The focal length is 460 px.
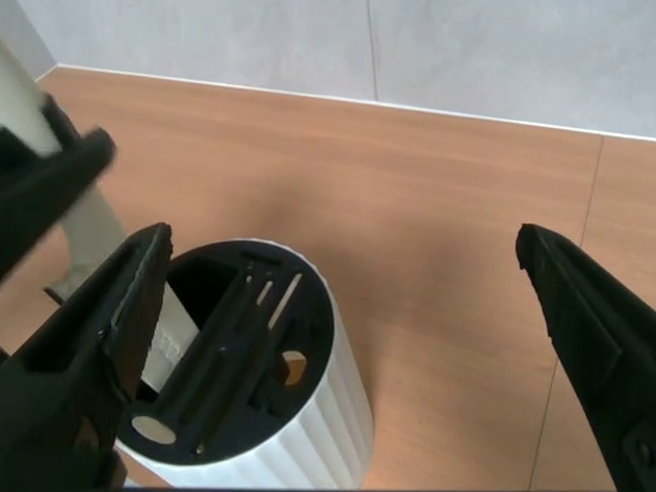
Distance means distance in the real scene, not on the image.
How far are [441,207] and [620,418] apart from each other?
19.83 inches

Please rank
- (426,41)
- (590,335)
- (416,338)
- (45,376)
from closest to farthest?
(45,376) → (590,335) → (416,338) → (426,41)

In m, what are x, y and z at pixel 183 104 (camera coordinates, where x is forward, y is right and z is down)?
(0.833, -0.269, -0.261)

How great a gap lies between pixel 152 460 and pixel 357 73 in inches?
24.78

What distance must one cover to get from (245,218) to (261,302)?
35.3cm

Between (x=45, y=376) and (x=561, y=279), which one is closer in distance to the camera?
(x=45, y=376)

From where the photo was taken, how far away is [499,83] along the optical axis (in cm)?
63.2

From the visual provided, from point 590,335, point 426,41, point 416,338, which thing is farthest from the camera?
point 426,41

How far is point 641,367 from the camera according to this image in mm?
78

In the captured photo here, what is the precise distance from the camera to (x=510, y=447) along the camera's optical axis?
15.58 inches

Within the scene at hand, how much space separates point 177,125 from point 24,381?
0.79 m

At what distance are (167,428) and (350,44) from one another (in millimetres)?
606

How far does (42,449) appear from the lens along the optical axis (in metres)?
0.06

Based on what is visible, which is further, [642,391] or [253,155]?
[253,155]

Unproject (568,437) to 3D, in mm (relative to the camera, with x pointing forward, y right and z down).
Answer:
(394, 203, 163)

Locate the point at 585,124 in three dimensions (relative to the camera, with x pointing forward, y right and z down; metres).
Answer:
(0.622, 0.342, -0.163)

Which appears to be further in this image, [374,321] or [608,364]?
[374,321]

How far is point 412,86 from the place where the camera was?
27.28 inches

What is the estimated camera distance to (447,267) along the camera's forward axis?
1.701 ft

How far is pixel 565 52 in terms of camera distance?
1.861ft

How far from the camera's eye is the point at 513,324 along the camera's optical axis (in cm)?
46.6

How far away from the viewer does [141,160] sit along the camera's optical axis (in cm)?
74.5

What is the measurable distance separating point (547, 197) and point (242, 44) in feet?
1.76
